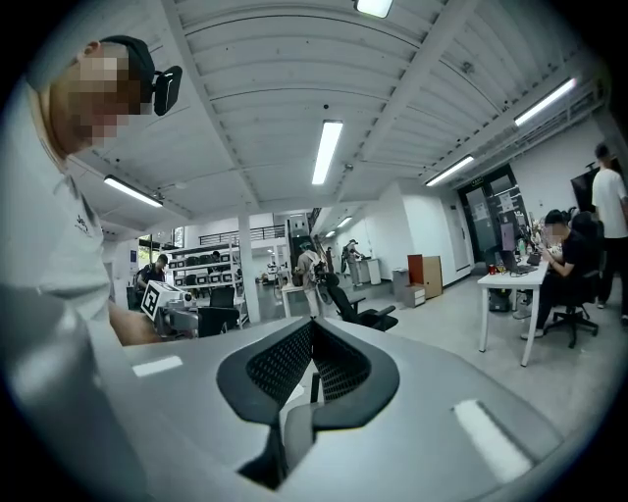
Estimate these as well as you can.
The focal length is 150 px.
How far into the scene is the spot at x=392, y=299, counting from the camera in feet? No need to be exact. Don't use digits. Ten feet
I'm trying to figure out if the spot at x=439, y=175 or the spot at x=372, y=299 is closer to the camera. Which? The spot at x=439, y=175
Which is nearest the camera out of the spot at x=375, y=319 and the spot at x=409, y=312? The spot at x=375, y=319
Which is the more faraway one, the spot at x=394, y=238 or the spot at x=338, y=109? The spot at x=394, y=238
The spot at x=375, y=319 to the spot at x=392, y=299, how far in feet? No need to be exact. Don't use digits. Seven feet
So how far is the spot at x=409, y=312 from the spot at x=394, y=238 in feet? No need to be exact. Don't use digits. Six feet
